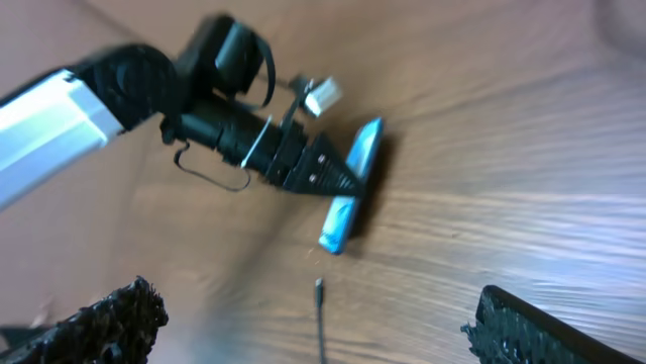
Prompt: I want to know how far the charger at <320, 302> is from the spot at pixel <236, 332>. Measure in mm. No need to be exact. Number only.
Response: 166

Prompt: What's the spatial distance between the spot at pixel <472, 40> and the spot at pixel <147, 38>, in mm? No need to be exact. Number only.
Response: 877

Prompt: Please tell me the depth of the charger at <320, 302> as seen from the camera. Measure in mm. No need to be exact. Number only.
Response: 398

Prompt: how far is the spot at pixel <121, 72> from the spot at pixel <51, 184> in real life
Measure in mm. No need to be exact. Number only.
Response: 729

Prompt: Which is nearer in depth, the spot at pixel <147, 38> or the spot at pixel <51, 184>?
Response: spot at pixel <51, 184>

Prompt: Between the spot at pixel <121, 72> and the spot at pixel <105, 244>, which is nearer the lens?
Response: spot at pixel <121, 72>

